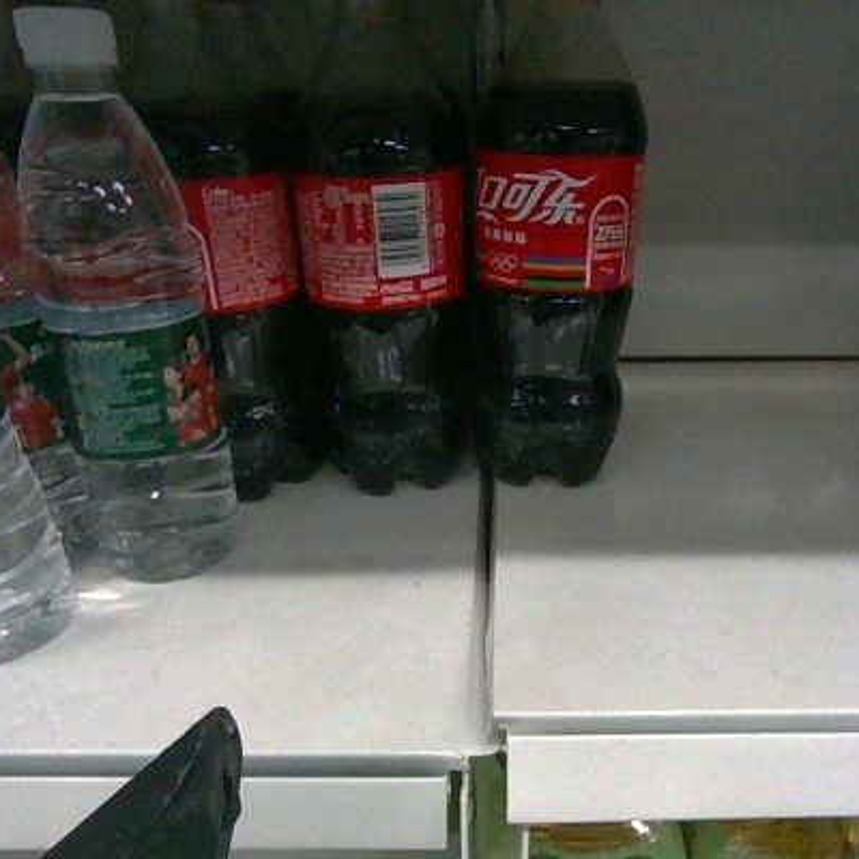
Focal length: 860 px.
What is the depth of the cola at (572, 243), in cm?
39.5
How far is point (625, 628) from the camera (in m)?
0.344
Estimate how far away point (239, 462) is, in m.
0.430
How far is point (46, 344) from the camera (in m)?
0.351
